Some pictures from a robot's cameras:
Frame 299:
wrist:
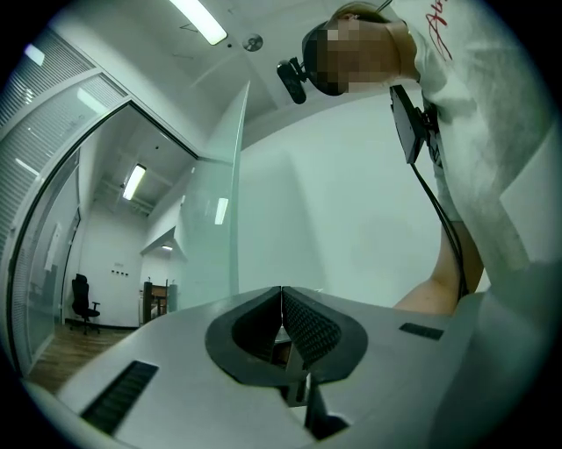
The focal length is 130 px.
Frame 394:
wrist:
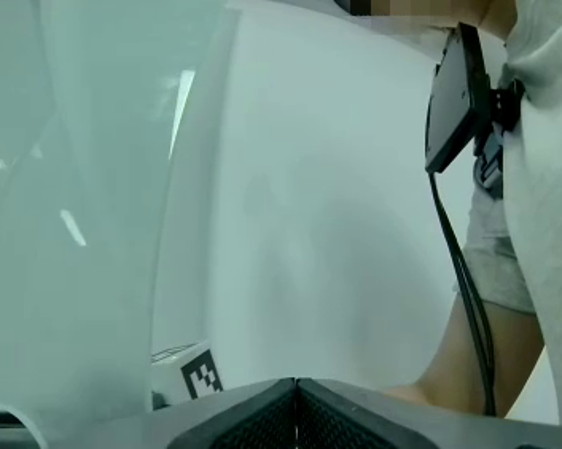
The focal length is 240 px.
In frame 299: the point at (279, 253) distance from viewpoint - 70.4 centimeters
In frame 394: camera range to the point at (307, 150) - 54.8 centimeters
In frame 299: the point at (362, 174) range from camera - 65.3 centimeters
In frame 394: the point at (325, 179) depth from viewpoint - 52.9 centimeters
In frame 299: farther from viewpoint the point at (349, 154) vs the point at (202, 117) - The point at (202, 117)
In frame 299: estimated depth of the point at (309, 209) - 72.8 centimeters
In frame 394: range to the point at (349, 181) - 53.0 centimeters
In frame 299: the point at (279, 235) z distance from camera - 74.7 centimeters
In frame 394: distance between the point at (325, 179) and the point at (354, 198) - 7.6 centimeters
